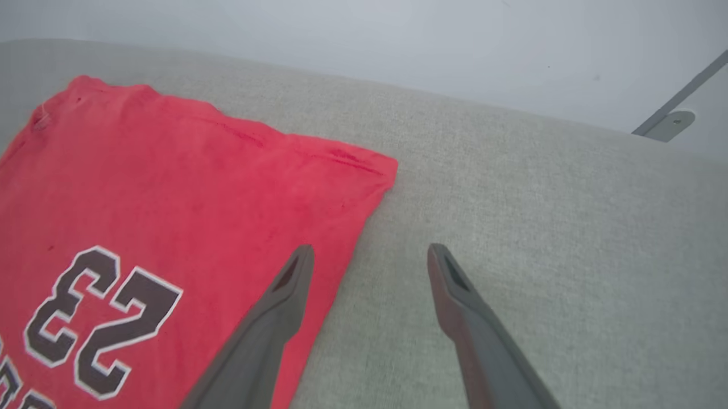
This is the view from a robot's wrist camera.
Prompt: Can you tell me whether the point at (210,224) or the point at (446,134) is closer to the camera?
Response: The point at (210,224)

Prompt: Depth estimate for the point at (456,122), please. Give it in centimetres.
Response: About 26.8 cm

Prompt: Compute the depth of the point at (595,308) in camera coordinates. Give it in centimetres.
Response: About 19.2 cm

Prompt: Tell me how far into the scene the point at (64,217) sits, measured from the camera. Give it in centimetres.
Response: About 21.3 cm

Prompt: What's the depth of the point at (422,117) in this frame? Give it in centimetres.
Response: About 26.8 cm

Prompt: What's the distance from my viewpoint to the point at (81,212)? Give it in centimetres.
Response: About 21.5 cm

